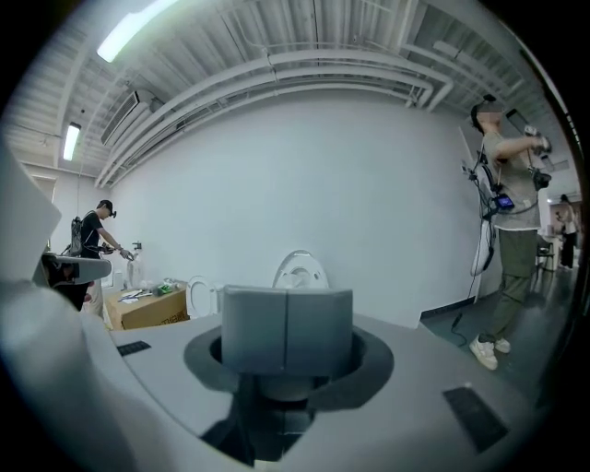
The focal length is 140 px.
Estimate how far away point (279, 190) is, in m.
1.12
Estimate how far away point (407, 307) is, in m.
0.96
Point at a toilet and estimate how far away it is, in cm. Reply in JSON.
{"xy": [300, 269], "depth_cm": 102.0}
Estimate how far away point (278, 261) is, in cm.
113.0
